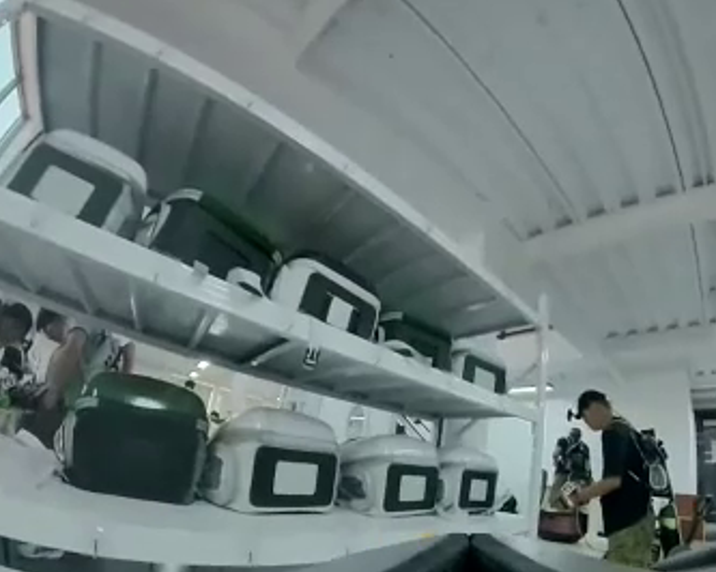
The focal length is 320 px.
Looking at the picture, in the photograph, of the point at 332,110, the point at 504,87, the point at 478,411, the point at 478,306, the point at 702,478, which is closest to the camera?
the point at 478,411

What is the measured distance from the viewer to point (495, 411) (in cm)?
102.0

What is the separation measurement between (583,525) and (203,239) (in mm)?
2317

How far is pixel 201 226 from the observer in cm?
72.1

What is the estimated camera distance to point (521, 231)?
228.0 cm

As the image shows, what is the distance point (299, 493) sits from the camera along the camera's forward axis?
28.67 inches

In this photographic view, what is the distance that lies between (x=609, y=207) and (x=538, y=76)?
3.340 feet

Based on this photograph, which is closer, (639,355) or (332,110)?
(332,110)

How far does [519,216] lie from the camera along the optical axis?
85.56 inches

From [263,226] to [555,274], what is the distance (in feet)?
7.927

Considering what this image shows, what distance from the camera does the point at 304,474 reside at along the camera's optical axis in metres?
0.753

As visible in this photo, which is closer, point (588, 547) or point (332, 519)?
point (332, 519)

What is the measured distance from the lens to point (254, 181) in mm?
998

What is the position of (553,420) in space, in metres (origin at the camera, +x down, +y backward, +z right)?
(1.901, -3.828, 2.794)

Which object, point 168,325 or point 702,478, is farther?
point 702,478

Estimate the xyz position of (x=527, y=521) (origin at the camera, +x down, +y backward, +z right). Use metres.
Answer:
(0.867, -0.870, 0.588)

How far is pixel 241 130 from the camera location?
83.7cm

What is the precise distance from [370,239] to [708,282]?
2916 mm

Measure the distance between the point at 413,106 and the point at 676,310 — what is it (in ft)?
10.012

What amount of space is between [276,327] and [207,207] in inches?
12.54

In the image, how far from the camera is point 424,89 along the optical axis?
1.657 meters

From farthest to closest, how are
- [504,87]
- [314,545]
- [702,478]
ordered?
[702,478] → [504,87] → [314,545]

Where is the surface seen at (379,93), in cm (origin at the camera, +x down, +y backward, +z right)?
(-104.8, -175.9, 6.4)
